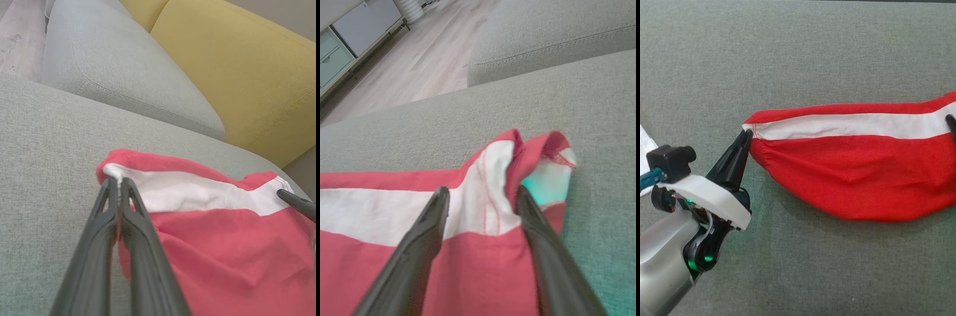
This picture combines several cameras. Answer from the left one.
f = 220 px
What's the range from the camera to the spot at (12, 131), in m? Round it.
0.18 m

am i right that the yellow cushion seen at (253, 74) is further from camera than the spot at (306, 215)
yes

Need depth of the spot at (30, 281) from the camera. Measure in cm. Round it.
11 cm

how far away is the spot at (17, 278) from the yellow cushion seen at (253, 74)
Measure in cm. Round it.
88 cm

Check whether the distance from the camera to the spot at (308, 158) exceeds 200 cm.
no

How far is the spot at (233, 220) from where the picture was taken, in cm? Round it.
21 cm

